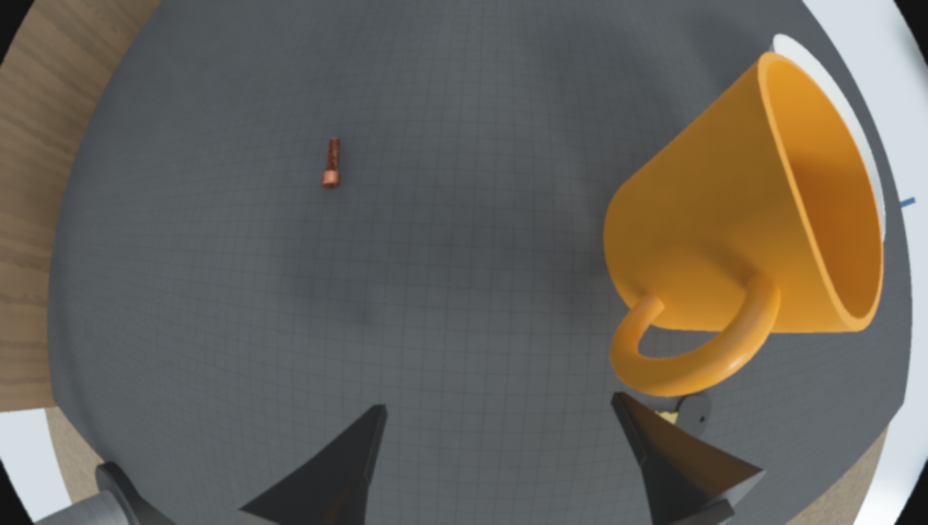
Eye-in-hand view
### What depth would a depth sensor at the camera report for the bolt at (x=333, y=165)?
The bolt at (x=333, y=165) sits about 5.4 inches away.

### What depth would a depth sensor at the camera report for the key at (x=691, y=413)?
The key at (x=691, y=413) sits about 4.6 inches away.

### What depth would a depth sensor at the camera report for the mug at (x=744, y=231)?
The mug at (x=744, y=231) sits about 2.1 inches away.

### What depth would a depth sensor at the camera report for point (x=641, y=61)?
Point (x=641, y=61) sits about 6.1 inches away.

### What depth would a depth sensor at the camera report for point (x=352, y=101)?
Point (x=352, y=101) sits about 5.9 inches away.

### What depth would a depth sensor at the camera report for point (x=484, y=8)?
Point (x=484, y=8) sits about 6.4 inches away.

### Move the end effector until it points at the mug at (x=744, y=231) — how far in each direction, sideways and vertical?
Translate 2.1 inches right and 2.8 inches up.

